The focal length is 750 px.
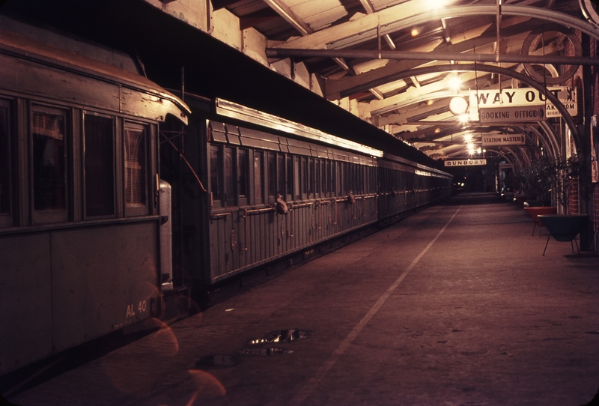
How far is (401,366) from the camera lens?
637 centimetres

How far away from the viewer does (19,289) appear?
17.7 feet

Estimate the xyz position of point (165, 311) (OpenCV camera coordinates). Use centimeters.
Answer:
(-153, 124, 853)

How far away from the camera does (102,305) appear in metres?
6.58

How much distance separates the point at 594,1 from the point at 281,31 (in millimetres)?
5769

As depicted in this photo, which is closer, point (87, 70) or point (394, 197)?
point (87, 70)

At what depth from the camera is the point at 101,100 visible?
672 cm

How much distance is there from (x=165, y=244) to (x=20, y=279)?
3100mm

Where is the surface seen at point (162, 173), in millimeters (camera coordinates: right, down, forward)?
(-1829, -394, 9953)

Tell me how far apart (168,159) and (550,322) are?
204 inches

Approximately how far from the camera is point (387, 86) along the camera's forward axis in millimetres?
24703

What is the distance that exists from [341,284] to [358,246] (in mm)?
8428

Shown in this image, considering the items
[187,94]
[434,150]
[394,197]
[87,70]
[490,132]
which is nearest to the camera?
[87,70]

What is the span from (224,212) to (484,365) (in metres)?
5.31

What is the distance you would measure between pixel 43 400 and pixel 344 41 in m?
10.4

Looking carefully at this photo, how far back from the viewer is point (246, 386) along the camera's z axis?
593 centimetres

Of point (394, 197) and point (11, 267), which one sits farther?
point (394, 197)

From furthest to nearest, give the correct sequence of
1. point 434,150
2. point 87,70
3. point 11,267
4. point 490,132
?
1. point 434,150
2. point 490,132
3. point 87,70
4. point 11,267

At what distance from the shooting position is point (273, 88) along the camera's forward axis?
61.8 feet

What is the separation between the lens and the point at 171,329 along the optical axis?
8.61 m

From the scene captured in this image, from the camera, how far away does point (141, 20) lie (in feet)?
33.4

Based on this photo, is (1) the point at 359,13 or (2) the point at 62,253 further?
(1) the point at 359,13

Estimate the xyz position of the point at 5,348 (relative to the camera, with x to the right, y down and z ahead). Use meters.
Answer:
(-2.03, 1.01, 5.17)
